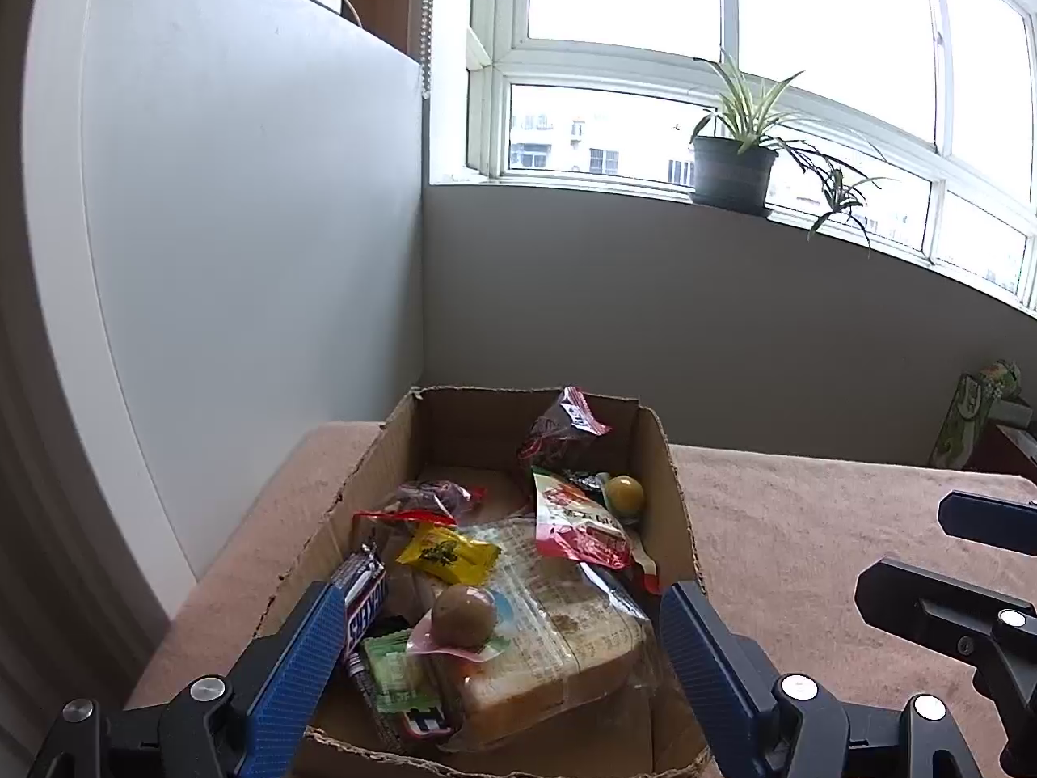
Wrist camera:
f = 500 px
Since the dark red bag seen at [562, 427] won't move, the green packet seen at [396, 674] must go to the right in the image to meet it.
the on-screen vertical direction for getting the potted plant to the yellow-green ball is down
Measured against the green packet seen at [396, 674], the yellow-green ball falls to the right in the image.
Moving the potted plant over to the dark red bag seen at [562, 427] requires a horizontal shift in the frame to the left.
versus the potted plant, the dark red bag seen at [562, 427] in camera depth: closer
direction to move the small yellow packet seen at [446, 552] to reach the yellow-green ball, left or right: right
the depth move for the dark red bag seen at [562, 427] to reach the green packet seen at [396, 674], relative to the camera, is closer
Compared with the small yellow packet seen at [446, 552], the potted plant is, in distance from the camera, farther.
